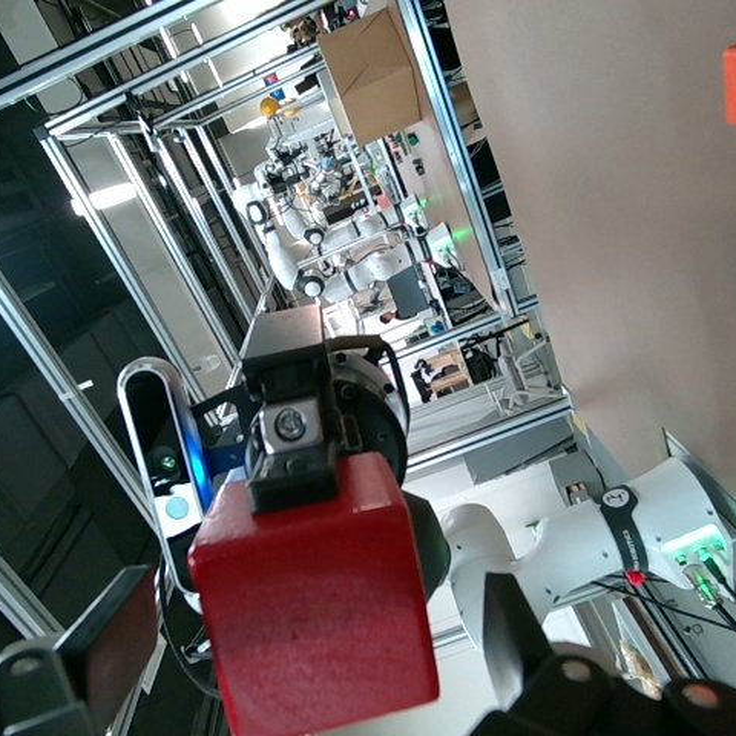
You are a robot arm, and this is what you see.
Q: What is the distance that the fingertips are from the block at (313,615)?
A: 8 mm
